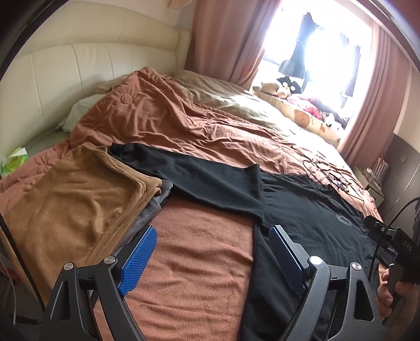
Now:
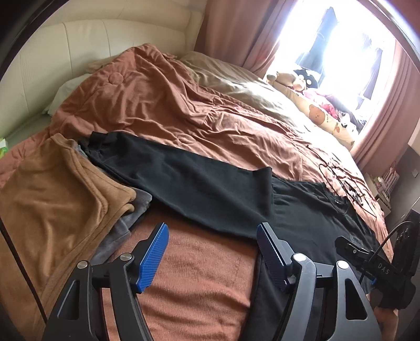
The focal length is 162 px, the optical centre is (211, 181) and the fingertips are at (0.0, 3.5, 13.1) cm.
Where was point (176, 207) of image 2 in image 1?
[189, 192]
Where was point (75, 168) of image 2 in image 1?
[112, 165]
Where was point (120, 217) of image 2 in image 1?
[153, 196]
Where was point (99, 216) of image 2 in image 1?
[141, 192]
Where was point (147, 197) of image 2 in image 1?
[169, 184]
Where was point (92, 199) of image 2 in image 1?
[132, 183]
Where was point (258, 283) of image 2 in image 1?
[256, 243]
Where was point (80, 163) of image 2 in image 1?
[114, 162]
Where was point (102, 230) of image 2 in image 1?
[143, 202]
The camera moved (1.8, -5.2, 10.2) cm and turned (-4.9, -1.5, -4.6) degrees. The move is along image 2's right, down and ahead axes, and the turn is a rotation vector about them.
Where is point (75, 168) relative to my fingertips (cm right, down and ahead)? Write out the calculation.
Match in image 1: (112, 165)
Lens distortion: too large to triangulate
Estimated depth ≈ 17.9 cm
Right of the camera ≈ -20.3 cm
Down from the camera ≈ -2.0 cm
Offset = (right, down, depth) - fingertips = (-20.3, -2.0, 17.9) - (0.0, 3.5, 13.1) = (-20.3, -5.5, 4.8) cm
Between the fingers? no
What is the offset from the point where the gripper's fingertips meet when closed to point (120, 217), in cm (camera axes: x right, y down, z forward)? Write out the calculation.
Match in image 1: (153, 196)
Lens distortion: too large to triangulate
Estimated depth ≈ 18.2 cm
Right of the camera ≈ -11.7 cm
Down from the camera ≈ 4.7 cm
Offset = (right, down, depth) - fingertips = (-11.7, 4.7, 18.2) - (0.0, 3.5, 13.1) = (-11.7, 1.2, 5.1) cm
Between the fingers? no
